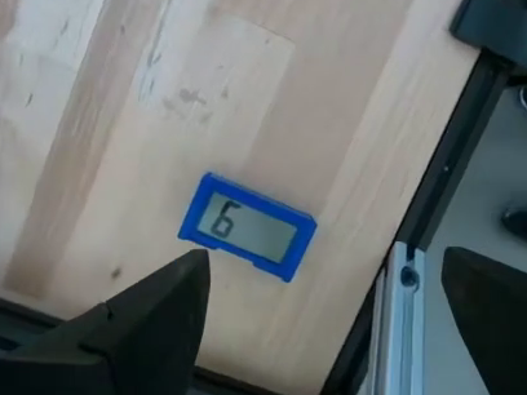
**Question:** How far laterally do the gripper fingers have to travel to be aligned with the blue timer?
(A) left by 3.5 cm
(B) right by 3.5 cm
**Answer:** A

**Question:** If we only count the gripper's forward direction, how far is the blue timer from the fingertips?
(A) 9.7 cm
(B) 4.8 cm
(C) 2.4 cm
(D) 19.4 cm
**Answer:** A

